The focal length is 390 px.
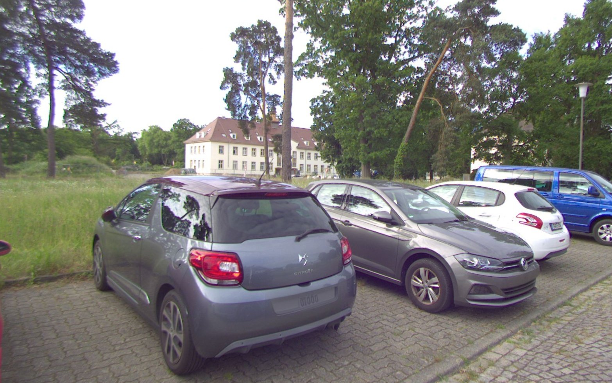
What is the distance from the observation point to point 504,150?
44.4m

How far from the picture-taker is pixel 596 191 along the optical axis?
32.2ft

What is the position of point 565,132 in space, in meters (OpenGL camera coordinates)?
(31.22, 6.82, -45.36)

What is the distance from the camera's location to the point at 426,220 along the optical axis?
4.83m

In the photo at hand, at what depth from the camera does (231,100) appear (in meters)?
53.1

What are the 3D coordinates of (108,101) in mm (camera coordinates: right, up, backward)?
(-21382, 9449, -42835)

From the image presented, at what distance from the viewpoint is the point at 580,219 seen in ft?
33.5

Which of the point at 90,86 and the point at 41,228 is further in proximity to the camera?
the point at 90,86

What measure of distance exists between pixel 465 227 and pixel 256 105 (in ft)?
172

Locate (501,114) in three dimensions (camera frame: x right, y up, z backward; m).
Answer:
(22.26, 8.38, -43.06)

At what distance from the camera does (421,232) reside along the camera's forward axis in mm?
4683

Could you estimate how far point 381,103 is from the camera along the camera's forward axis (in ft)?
136

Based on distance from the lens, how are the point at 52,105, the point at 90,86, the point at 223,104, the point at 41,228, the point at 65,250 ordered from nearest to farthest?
the point at 65,250, the point at 41,228, the point at 52,105, the point at 90,86, the point at 223,104

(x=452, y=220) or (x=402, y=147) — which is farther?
(x=402, y=147)

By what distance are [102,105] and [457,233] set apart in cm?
4524

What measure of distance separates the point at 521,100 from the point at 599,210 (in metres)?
44.2

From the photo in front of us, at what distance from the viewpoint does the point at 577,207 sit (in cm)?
1021

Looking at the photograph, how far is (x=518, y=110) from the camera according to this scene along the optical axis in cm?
4711

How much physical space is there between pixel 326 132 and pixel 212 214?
6909 cm

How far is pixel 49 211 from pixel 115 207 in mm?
5413

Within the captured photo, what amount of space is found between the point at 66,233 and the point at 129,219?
3.50m

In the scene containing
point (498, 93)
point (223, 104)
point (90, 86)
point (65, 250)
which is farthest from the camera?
point (223, 104)
